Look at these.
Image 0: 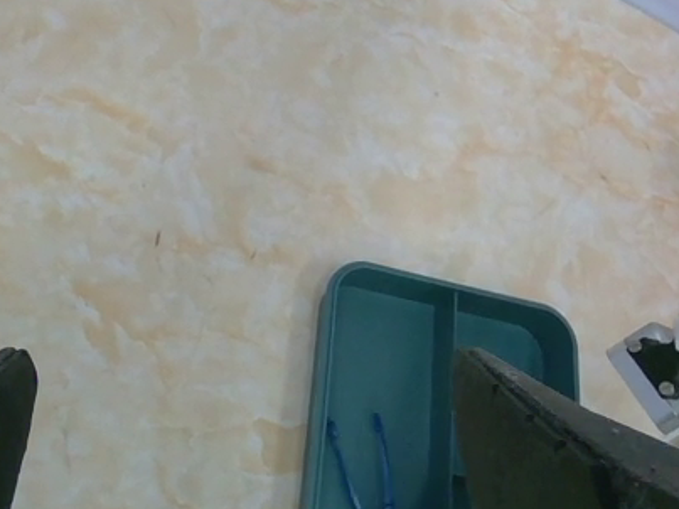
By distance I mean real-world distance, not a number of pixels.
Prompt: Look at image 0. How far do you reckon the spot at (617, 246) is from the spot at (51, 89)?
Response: About 38.6 cm.

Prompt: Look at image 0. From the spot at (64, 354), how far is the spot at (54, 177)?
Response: Roughly 10.2 cm in a straight line.

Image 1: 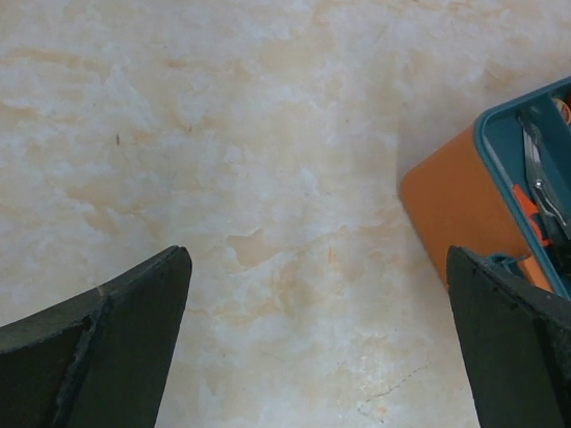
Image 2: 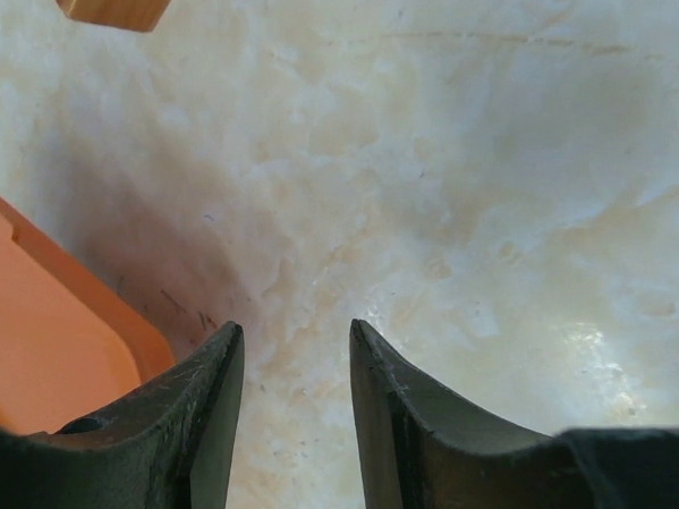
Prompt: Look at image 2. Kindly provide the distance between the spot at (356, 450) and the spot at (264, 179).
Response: About 14.5 cm apart.

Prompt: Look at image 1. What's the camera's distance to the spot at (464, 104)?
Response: Depth: 43.3 cm.

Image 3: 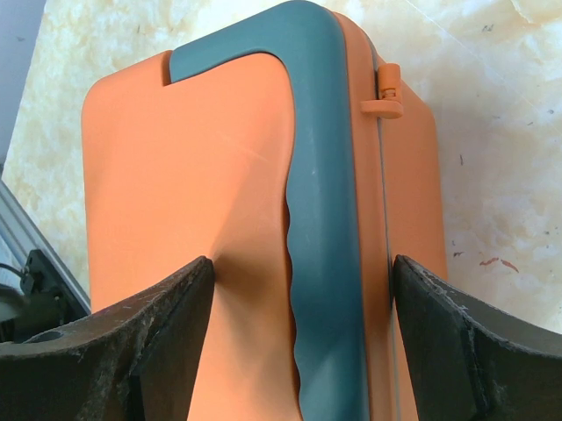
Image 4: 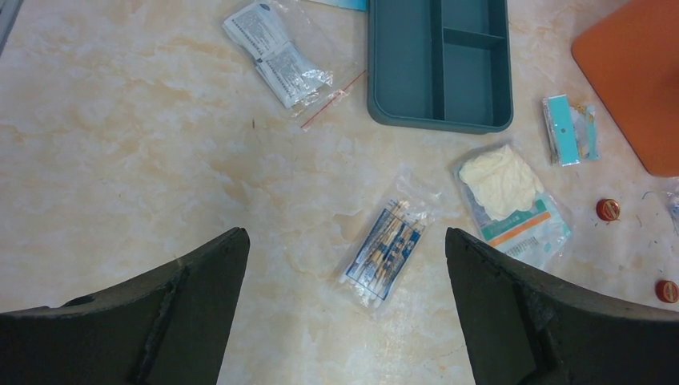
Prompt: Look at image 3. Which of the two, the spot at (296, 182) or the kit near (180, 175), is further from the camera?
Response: I'd go with the kit near (180, 175).

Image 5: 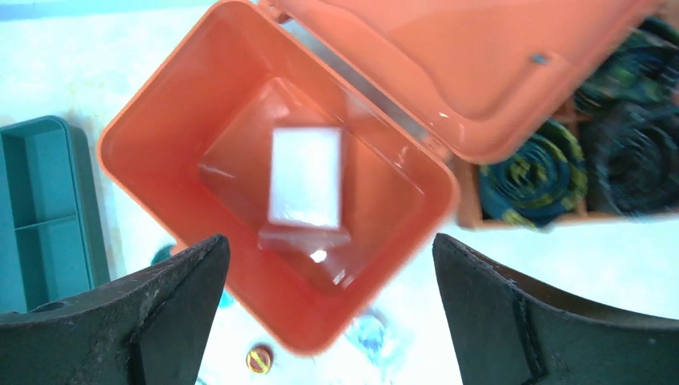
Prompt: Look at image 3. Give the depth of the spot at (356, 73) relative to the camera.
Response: About 12.5 cm.

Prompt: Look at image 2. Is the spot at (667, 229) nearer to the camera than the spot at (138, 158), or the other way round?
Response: The spot at (667, 229) is nearer.

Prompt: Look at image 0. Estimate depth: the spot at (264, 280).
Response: Its depth is about 41.7 cm.

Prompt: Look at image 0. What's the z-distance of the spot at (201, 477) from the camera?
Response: Close to 36.2 cm.

